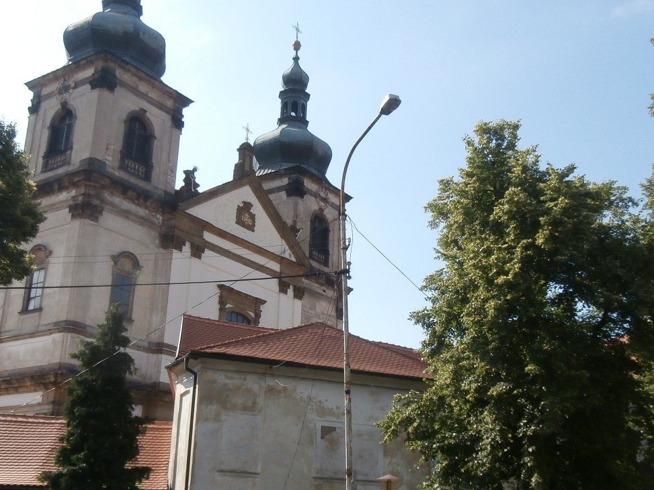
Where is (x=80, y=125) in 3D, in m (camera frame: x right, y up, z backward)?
(-10.11, 4.92, -36.32)

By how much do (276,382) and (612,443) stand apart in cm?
809

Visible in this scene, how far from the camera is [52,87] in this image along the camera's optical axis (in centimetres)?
3829

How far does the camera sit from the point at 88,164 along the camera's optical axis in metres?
34.7

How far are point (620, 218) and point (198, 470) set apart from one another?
33.4ft

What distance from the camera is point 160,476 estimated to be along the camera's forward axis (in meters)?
21.1

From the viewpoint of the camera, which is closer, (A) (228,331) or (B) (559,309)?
(B) (559,309)

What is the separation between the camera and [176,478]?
2022 cm

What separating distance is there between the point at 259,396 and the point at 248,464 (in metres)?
1.54

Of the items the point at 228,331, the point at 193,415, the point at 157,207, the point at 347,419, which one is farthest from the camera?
the point at 157,207

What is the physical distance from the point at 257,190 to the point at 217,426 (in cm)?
2284

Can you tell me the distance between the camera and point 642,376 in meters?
17.4

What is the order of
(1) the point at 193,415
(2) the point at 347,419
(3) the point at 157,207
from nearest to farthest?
(2) the point at 347,419 < (1) the point at 193,415 < (3) the point at 157,207

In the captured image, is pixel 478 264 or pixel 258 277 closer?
pixel 478 264

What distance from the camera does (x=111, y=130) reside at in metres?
36.4

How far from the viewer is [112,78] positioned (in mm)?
36648

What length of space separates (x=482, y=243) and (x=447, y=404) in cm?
312

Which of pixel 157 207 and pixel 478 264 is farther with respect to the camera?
pixel 157 207

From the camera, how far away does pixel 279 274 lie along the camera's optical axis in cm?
4080

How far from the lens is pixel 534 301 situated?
15.4m

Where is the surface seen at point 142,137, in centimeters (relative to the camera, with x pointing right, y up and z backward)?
(-790, 460, -3803)

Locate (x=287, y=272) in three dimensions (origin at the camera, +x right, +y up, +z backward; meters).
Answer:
(-1.85, -1.27, -41.30)

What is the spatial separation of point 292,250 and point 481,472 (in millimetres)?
27751
